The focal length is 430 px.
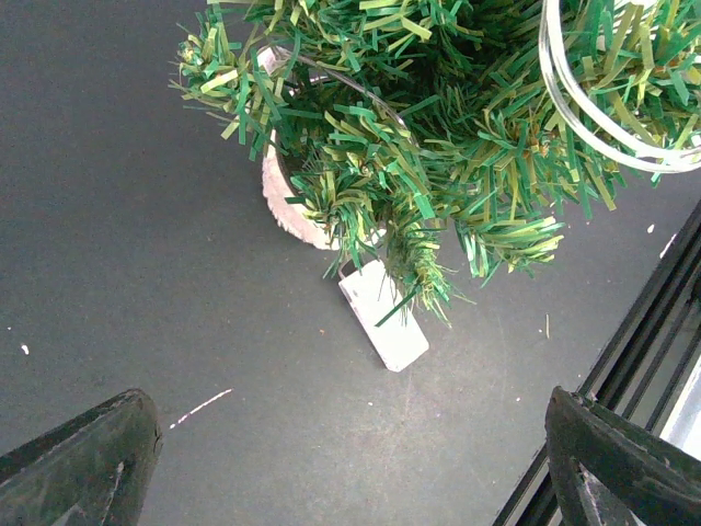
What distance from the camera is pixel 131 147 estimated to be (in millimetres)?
279

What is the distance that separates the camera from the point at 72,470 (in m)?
0.068

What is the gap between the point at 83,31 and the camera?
0.921ft

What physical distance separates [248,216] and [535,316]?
260mm

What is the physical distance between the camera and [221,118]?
0.304 meters

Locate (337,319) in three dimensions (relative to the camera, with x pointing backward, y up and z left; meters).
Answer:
(-0.311, -0.038, 0.010)

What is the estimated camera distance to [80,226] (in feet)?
0.854

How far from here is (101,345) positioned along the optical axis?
0.254 metres

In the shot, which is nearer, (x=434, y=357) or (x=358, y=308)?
(x=358, y=308)

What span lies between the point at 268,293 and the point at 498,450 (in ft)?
0.733

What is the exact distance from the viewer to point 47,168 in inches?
10.21

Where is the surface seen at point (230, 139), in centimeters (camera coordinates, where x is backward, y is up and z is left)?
(-30.5, 9.0, 8.6)

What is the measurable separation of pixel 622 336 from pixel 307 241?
1.087 feet

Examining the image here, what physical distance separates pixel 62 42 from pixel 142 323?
18.9 centimetres

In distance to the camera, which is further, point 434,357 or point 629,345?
point 629,345

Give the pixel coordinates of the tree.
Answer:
[459, 143]

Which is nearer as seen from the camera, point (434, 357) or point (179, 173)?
point (179, 173)

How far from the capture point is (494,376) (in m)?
0.354
